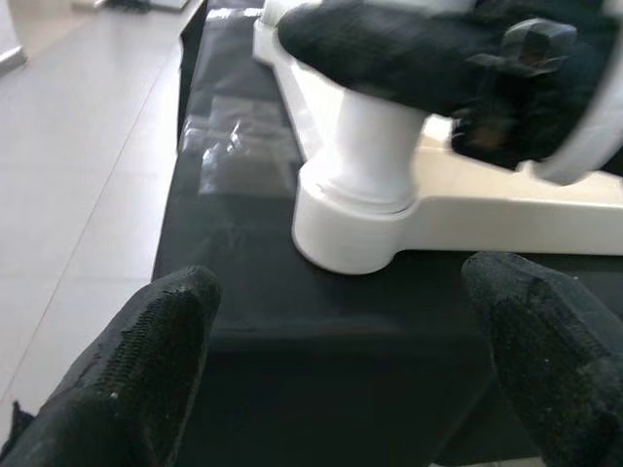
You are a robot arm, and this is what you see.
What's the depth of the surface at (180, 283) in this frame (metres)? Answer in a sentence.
The depth of the surface at (180, 283) is 0.083 m.
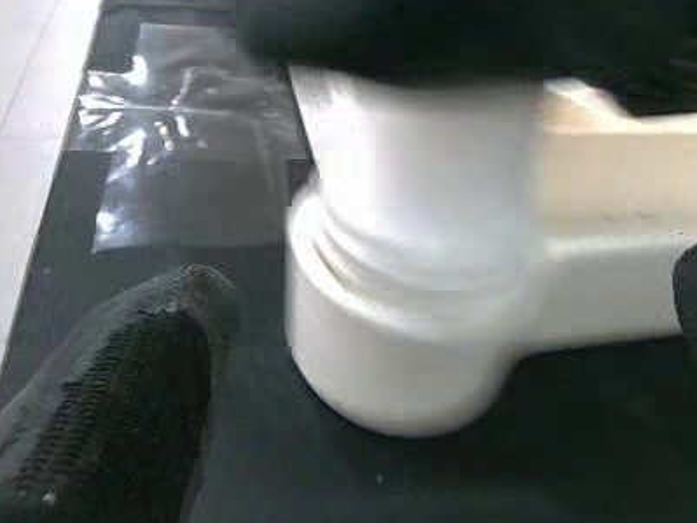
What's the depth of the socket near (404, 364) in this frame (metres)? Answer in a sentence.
The depth of the socket near (404, 364) is 0.145 m.
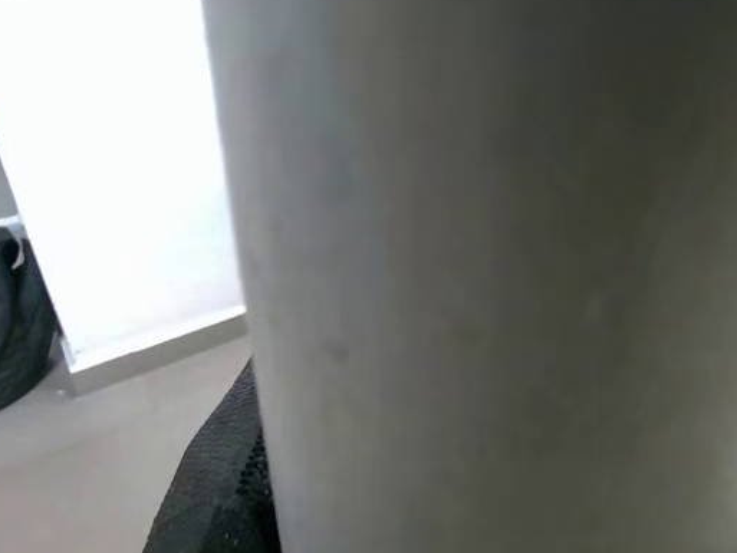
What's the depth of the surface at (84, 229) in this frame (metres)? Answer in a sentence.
The depth of the surface at (84, 229) is 1.008 m.
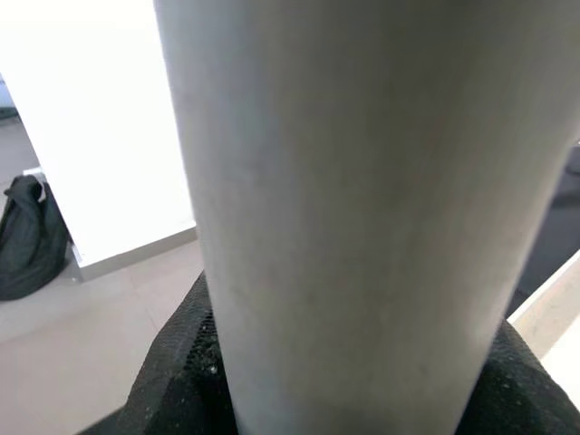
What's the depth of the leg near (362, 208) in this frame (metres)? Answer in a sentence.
The depth of the leg near (362, 208) is 0.045 m.
